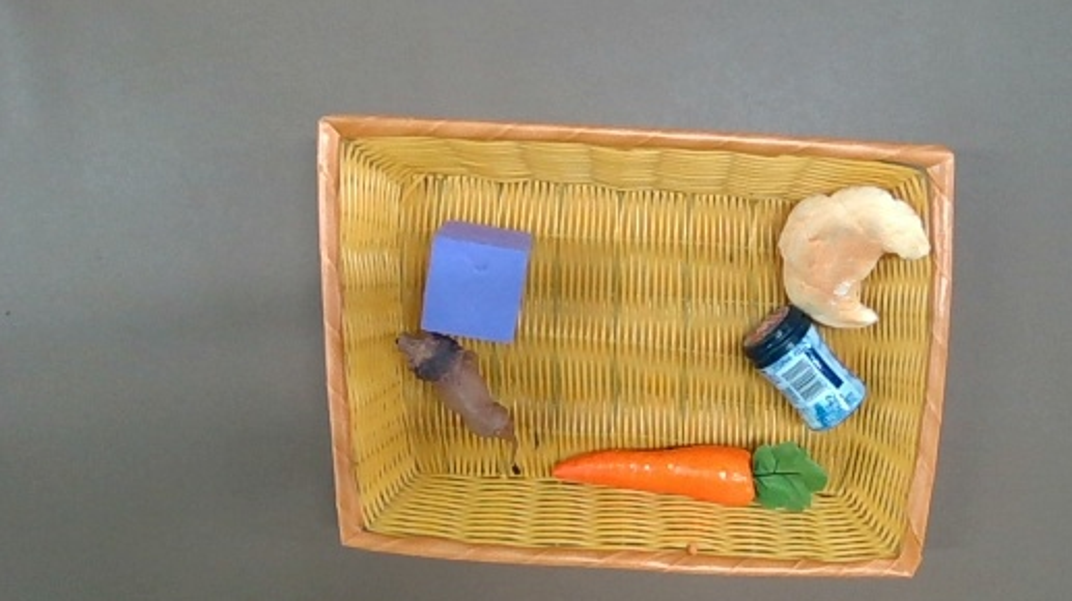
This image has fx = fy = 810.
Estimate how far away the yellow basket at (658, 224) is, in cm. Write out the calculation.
True size ≈ 39.5 cm
Edges: (326, 333), (943, 364)
Apparent size = √((943 - 326)² + (364 - 333)²) = 618 px
Distance = focal length · true size / apparent size = 810 · 39.5 / 618 = 51.8 cm
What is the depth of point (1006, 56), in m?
0.54
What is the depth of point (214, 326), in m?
0.58
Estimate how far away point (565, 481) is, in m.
0.59
